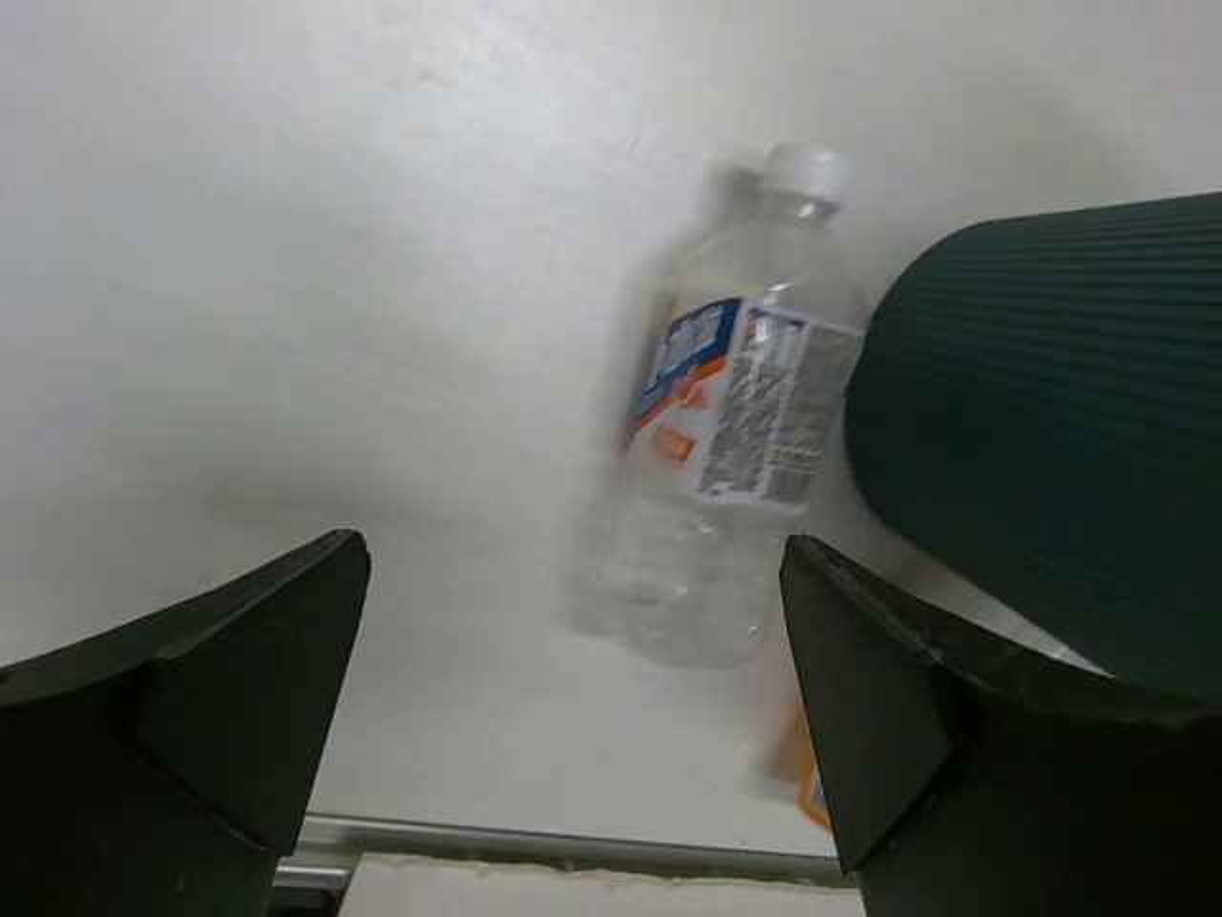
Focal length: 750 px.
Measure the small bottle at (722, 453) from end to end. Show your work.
Real size ≈ 22.4 cm
Edges: (658, 660), (818, 150)
Apparent size = √((818 - 658)² + (660 - 150)²) = 535 px
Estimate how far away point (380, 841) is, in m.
0.335
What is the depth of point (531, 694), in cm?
33.7
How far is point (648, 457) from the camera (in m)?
0.279
